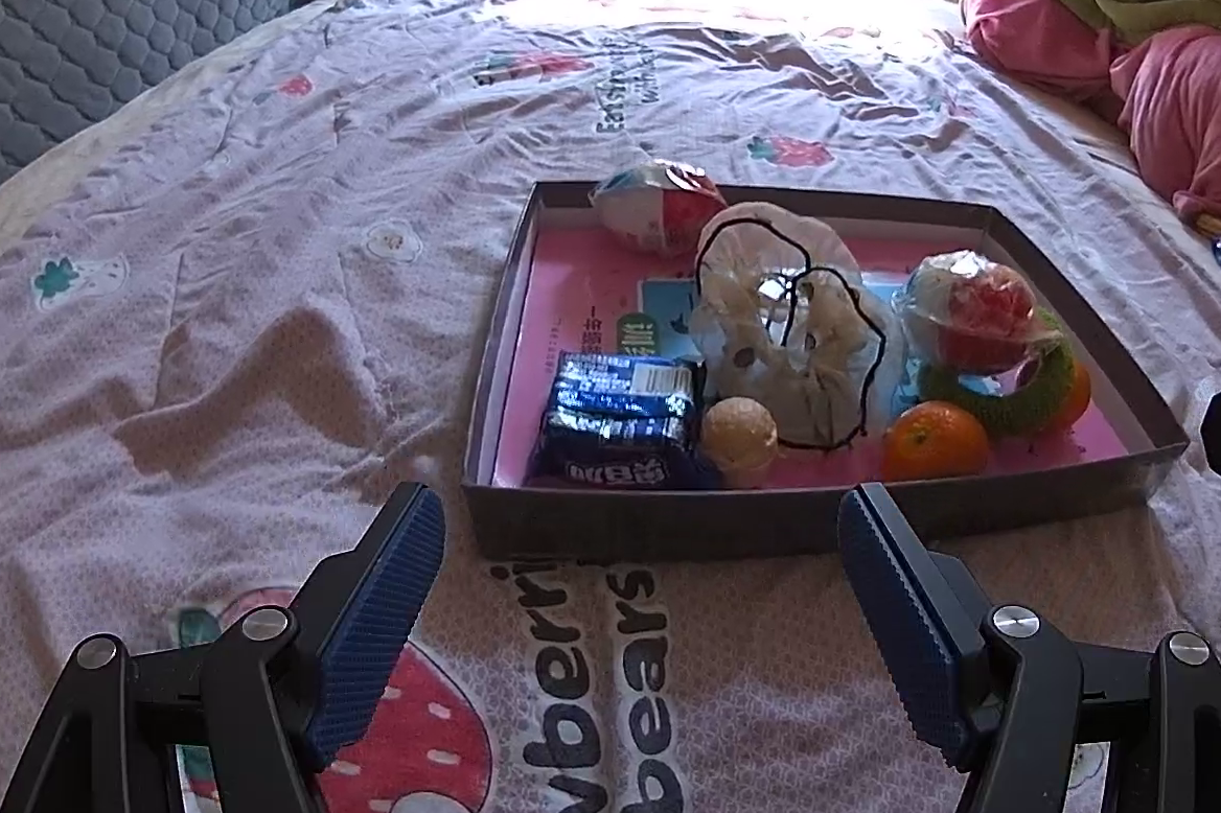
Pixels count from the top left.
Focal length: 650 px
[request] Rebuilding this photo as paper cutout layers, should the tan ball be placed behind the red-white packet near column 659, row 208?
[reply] no
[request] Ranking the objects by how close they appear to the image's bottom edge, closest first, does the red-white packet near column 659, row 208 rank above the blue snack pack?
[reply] no
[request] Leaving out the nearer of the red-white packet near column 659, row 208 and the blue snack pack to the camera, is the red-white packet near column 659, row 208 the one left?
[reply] yes
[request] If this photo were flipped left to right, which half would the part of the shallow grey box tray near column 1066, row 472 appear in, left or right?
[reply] left
